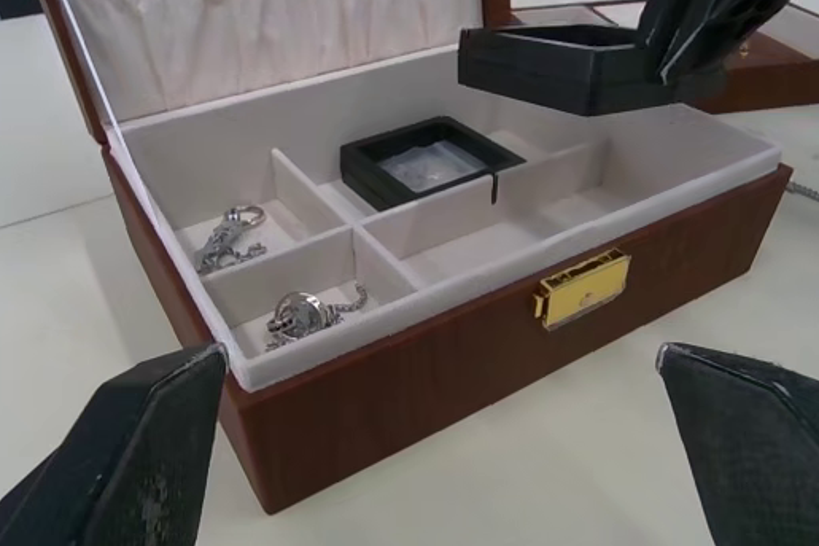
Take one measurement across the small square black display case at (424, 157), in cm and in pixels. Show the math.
Actual span ≈ 7.5 cm
Edge pixels: (346, 183), (487, 138)
Span in pixels = √((487 - 346)² + (183 - 138)²) = 148 px
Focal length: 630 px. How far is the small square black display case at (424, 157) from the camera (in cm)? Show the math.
Depth = focal length · actual span / span in pixels = 630 · 7.5 / 148 = 31.9 cm
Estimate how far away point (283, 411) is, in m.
0.164
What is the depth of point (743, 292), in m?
0.256
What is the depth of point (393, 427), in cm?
19.2
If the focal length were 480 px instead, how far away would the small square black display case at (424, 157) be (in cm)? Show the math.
Depth = focal length · actual span / span in pixels = 480 · 7.5 / 148 = 24.3 cm
